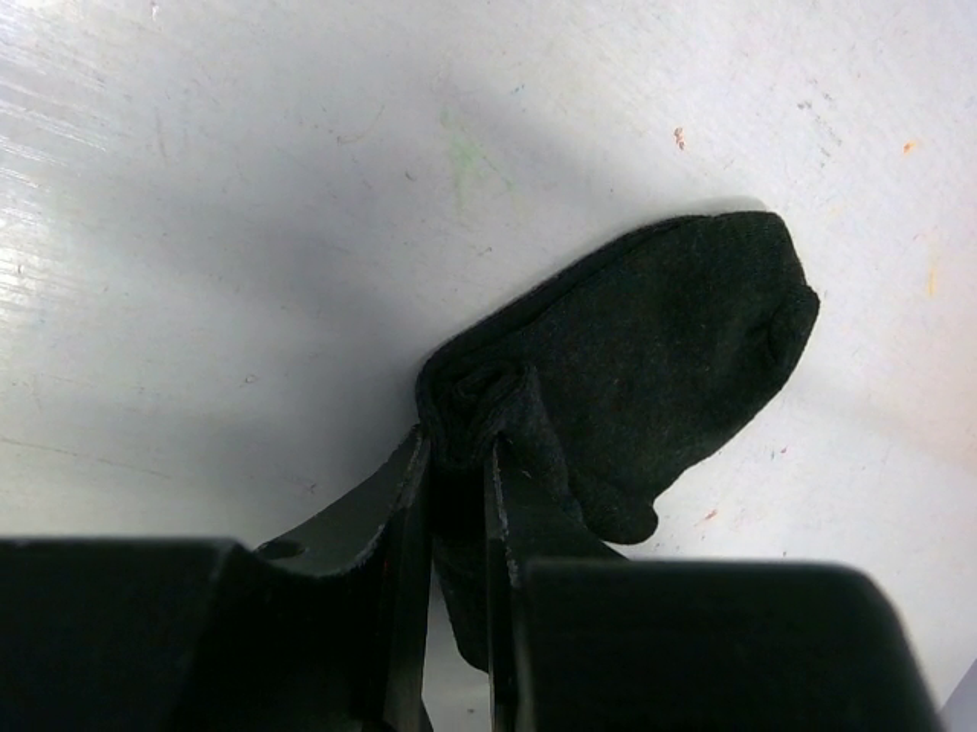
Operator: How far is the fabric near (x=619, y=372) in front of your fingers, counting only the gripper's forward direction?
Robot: Around 0.029m to go.
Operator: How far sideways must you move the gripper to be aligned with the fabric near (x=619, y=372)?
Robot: 0.044m right, more or less.
